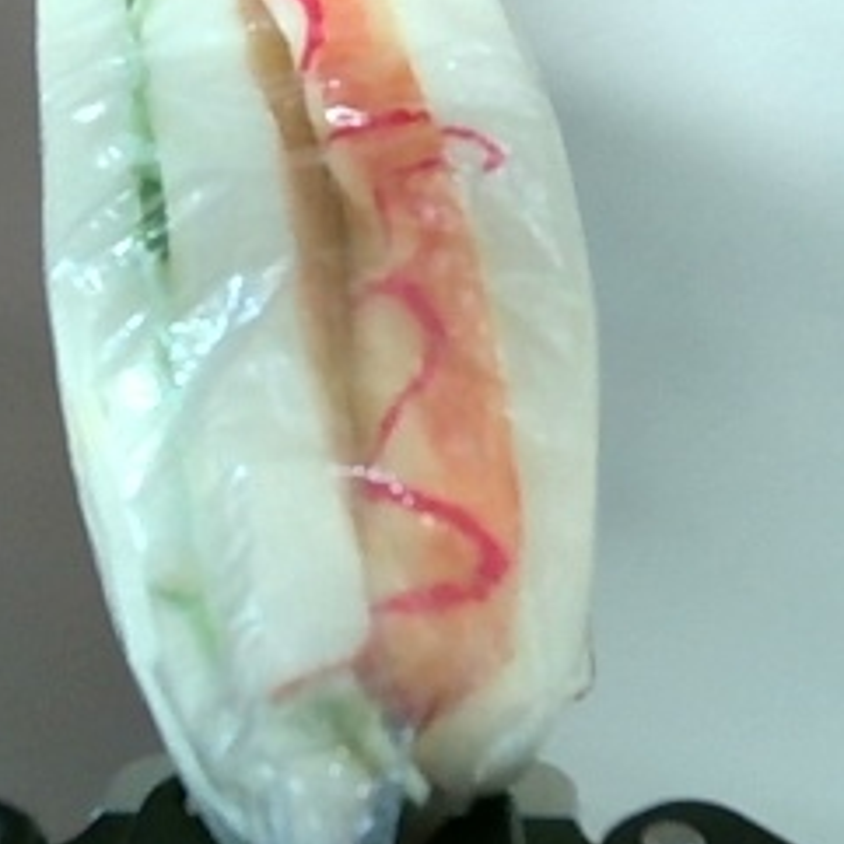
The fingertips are 6 in off the table.
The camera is 12 in above the table.
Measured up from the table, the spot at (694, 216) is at 0 in.
